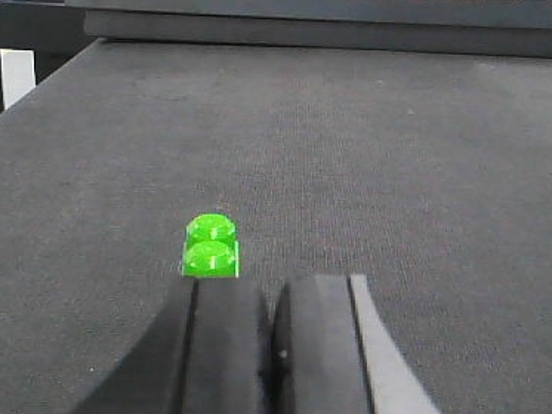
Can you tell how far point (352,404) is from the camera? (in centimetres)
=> 8.6 centimetres
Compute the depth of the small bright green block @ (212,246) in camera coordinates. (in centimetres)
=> 41.6 centimetres
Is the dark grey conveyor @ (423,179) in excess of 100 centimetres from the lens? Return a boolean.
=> False
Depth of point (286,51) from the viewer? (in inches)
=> 40.6 inches
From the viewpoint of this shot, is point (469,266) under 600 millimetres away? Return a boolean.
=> True
